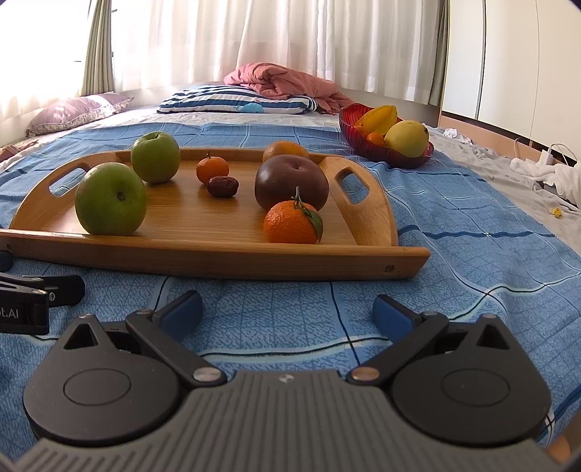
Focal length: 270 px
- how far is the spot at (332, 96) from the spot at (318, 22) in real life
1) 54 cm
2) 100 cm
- 1
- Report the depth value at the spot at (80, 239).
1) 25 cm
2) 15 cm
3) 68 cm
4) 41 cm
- 2
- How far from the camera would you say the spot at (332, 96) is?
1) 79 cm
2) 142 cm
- 2
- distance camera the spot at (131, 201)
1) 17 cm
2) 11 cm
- 1
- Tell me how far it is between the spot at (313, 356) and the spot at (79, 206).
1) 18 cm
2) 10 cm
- 1
